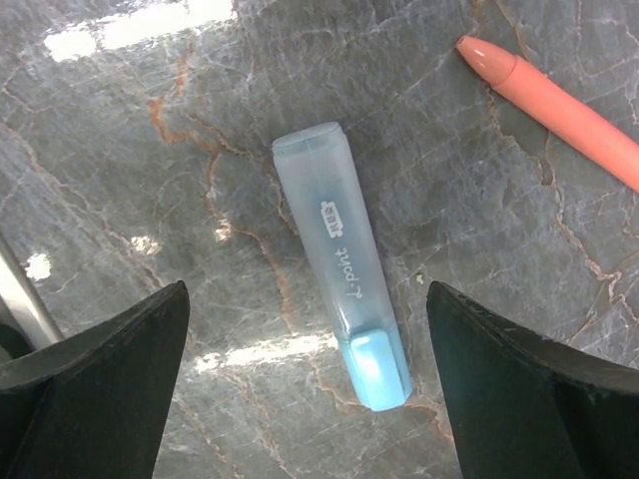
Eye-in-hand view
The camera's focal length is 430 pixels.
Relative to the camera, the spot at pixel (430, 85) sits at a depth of 134 mm.
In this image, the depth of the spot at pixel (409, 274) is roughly 165 mm.
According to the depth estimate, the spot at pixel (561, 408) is 70 mm from the camera.
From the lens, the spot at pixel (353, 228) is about 139 mm away.
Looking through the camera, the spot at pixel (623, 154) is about 139 mm away.
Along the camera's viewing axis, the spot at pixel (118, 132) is 133 mm out.
